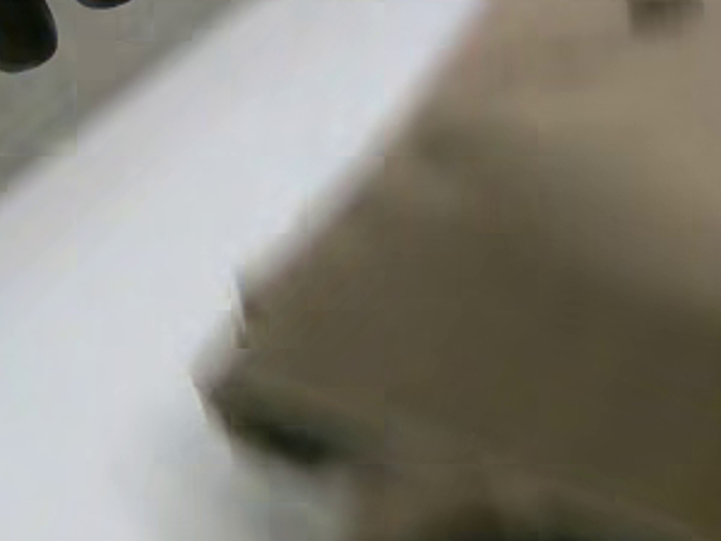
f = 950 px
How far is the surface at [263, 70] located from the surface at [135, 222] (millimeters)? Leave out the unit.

135

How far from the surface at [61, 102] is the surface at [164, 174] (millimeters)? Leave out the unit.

197

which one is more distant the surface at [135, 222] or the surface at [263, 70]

surface at [263, 70]

